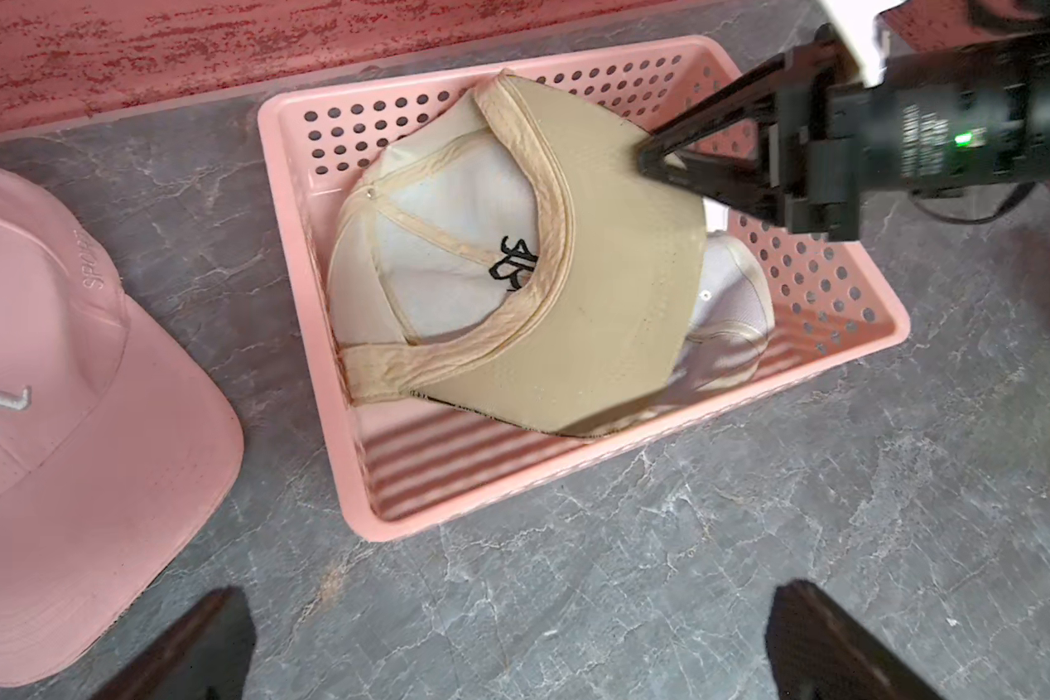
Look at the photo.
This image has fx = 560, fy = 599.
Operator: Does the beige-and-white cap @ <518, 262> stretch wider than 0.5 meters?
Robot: no
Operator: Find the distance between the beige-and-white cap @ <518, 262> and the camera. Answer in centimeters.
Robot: 36.1 centimeters
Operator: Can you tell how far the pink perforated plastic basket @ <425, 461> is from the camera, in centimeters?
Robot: 33.6 centimeters
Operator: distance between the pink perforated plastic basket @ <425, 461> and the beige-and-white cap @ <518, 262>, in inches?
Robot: 5.1 inches
